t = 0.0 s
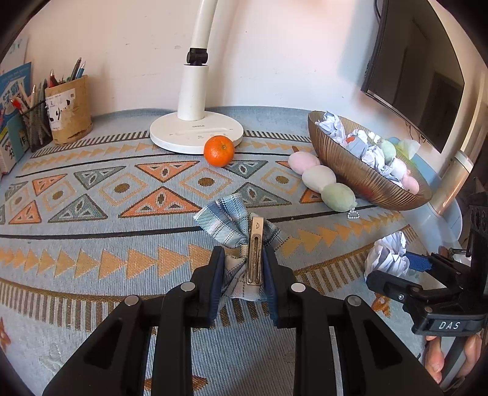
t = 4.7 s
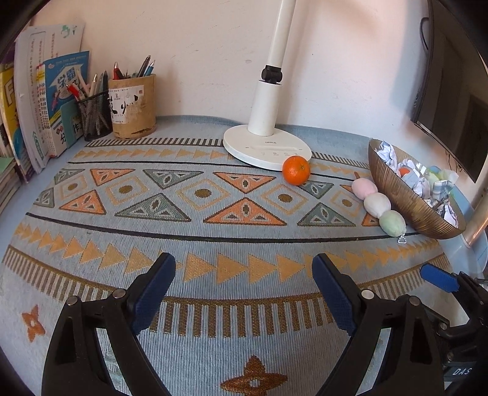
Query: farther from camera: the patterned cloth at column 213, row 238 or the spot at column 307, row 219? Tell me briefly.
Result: The spot at column 307, row 219.
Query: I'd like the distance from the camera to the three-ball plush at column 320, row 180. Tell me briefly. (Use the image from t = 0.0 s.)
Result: The three-ball plush at column 320, row 180 sits about 8.6 inches away.
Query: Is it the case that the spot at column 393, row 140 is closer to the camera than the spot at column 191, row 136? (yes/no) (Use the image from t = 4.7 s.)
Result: no
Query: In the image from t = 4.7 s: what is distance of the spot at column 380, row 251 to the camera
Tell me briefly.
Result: I'd say 7.2 inches.
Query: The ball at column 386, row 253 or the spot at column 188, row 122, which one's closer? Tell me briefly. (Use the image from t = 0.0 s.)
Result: That's the ball at column 386, row 253.
